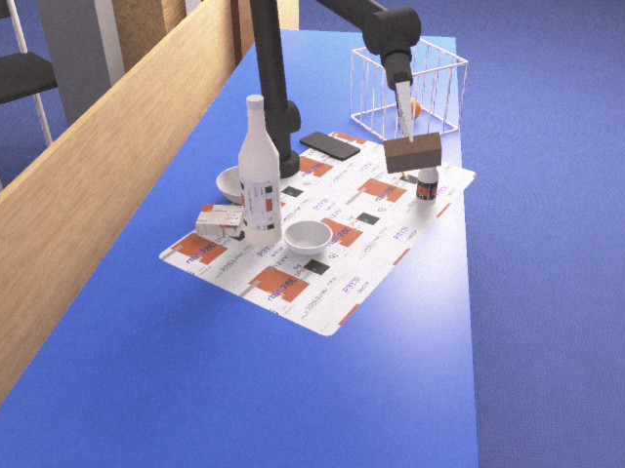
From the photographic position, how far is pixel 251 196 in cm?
120.5

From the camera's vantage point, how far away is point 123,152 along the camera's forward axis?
1581mm

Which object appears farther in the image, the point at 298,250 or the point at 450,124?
the point at 450,124

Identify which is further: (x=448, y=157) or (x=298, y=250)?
(x=448, y=157)

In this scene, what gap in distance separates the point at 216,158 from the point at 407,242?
0.555 meters

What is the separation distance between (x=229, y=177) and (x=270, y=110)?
0.176m

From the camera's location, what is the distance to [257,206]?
1215 millimetres

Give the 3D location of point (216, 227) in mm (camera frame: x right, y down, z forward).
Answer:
(-195, -13, 1291)

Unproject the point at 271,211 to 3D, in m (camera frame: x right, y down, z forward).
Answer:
(-0.078, -0.044, 1.230)

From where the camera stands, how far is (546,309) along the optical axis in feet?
6.861

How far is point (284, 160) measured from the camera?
1480mm

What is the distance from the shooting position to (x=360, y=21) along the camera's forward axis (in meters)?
1.178

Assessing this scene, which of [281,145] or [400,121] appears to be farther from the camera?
[281,145]

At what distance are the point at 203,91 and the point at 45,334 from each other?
1.103 meters

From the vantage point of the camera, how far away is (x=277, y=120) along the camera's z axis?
1.407 m

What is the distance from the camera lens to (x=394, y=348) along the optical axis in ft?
3.424

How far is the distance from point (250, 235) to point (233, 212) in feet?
0.281
